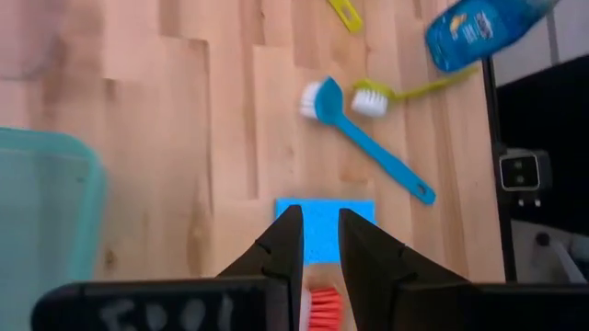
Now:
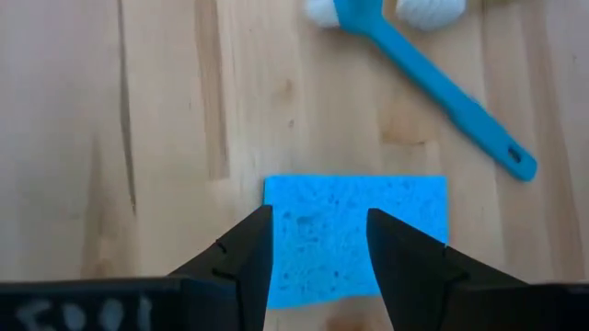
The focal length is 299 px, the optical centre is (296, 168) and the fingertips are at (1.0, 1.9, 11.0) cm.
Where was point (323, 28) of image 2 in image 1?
[309, 119]
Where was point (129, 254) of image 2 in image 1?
[210, 241]
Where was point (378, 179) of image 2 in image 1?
[339, 201]
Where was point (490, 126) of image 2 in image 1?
[405, 172]
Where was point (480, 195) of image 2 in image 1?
[400, 212]
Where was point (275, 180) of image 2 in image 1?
[283, 201]
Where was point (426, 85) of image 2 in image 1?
[366, 151]
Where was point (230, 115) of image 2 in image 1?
[260, 166]
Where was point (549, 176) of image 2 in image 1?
[445, 203]
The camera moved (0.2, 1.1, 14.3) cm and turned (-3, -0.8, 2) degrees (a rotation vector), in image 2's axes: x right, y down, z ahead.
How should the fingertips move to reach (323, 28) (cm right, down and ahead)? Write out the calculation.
Match in image 1: (309, 119)
Lens distortion: small
Without the rotation = (309, 119) rotated by (3, 0.8, -2) degrees = (311, 102)
Parallax in y = 102 − 28 = 74 px
Pixels from centre = 102 − 168 = -66 px
Depth = (focal length × move down − pixels from centre × move ahead) ÷ parallax = (299 × 1.1 − (-66) × 14.3) ÷ 74 = (328.9 − (-943.8)) ÷ 74 = 1272.7 ÷ 74 = 17.2 cm
Right of the camera = (x − centre x) × depth ÷ focal length = (323 − 296) × 17.2 ÷ 299 = 1.6 cm
Down from the camera = (y − centre y) × depth ÷ focal length = (28 − 168) × 17.2 ÷ 299 = -8.1 cm
From the fingertips = (right, down, depth) − fingertips = (1.6, -8.1, 17.2) − (1.0, 1.9, 11.0) = (0.6, -10.0, 6.2) cm
Between the fingers? no
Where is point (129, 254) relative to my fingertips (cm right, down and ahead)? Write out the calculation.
Match in image 1: (210, 241)
Lens distortion: small
Without the rotation = (210, 241) rotated by (3, 0.8, -2) degrees = (218, 227)
Parallax in x = 218 − 129 = 89 px
Pixels from centre = 218 − 296 = -78 px
Depth = (focal length × move right − pixels from centre × move ahead) ÷ parallax = (299 × 0.2 − (-78) × 14.3) ÷ 89 = (59.8 − (-1115.4)) ÷ 89 = 1175.2 ÷ 89 = 13.2 cm
Right of the camera = (x − centre x) × depth ÷ focal length = (129 − 296) × 13.2 ÷ 299 = -7.4 cm
Down from the camera = (y − centre y) × depth ÷ focal length = (254 − 168) × 13.2 ÷ 299 = 3.8 cm
From the fingertips = (right, down, depth) − fingertips = (-7.4, 3.8, 13.2) − (1.0, 1.9, 11.0) = (-8.4, 1.9, 2.2) cm
Between the fingers? no
